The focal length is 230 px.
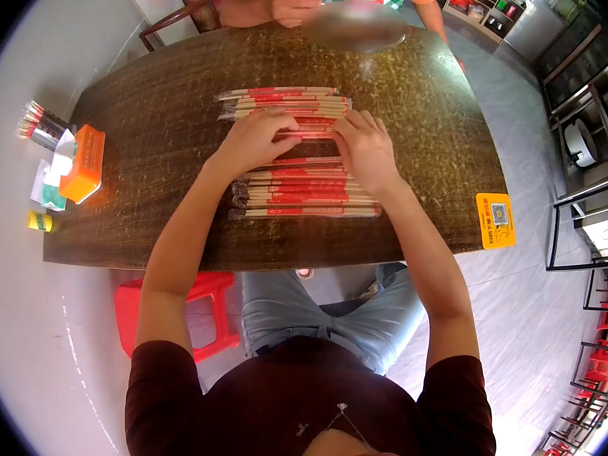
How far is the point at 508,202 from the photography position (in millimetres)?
319

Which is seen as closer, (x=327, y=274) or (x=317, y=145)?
(x=317, y=145)

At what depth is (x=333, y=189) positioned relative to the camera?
329mm

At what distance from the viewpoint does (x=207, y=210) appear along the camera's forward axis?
28.6cm

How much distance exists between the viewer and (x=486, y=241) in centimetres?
31.1

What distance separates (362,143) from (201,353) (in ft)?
2.993

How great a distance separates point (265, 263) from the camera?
1.065 ft

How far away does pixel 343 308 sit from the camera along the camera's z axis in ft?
1.865

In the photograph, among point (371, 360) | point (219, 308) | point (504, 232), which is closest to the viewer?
point (504, 232)

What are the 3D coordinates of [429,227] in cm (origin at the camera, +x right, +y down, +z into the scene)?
(16.2, 0.0, 27.3)

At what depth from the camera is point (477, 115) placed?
349 millimetres

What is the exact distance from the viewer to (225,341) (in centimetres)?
84.3

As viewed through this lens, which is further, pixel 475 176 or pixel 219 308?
pixel 219 308

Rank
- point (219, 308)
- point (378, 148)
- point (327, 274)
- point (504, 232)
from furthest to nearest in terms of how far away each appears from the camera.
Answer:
point (327, 274), point (219, 308), point (504, 232), point (378, 148)

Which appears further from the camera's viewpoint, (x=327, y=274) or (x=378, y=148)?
(x=327, y=274)

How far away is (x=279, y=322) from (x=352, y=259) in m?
0.280

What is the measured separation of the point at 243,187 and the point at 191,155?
12.5cm

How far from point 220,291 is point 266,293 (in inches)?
17.33

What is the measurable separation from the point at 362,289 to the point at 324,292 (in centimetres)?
18.5

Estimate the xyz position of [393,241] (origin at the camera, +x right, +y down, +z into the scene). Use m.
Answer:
(0.130, 0.020, 0.322)

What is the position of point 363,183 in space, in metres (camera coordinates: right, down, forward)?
(0.077, -0.059, 0.298)

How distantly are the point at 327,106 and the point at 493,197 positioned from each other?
1.127 ft

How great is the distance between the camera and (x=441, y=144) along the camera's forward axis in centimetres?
34.2
